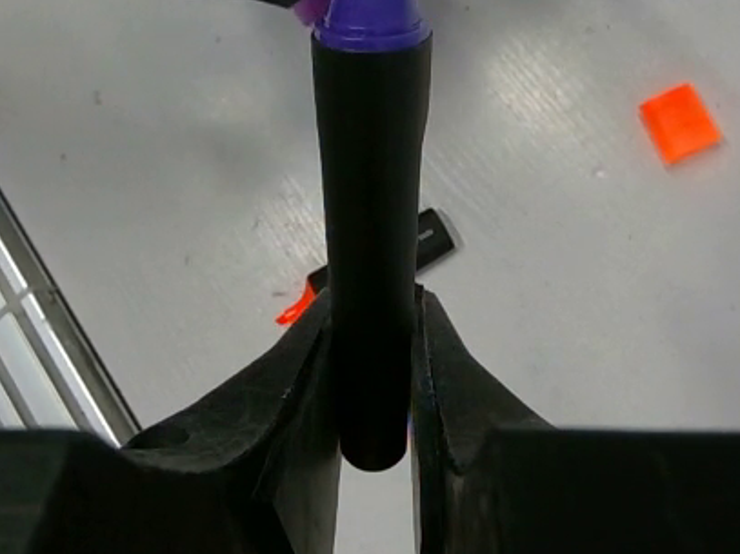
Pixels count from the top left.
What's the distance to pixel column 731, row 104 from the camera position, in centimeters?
32.3 cm
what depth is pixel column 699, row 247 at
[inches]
12.9 in
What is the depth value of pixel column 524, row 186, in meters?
0.351 m
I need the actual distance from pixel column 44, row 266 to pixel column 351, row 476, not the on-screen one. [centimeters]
22.1 cm
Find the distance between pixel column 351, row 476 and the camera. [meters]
0.375 m
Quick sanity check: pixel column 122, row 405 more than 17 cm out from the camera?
yes
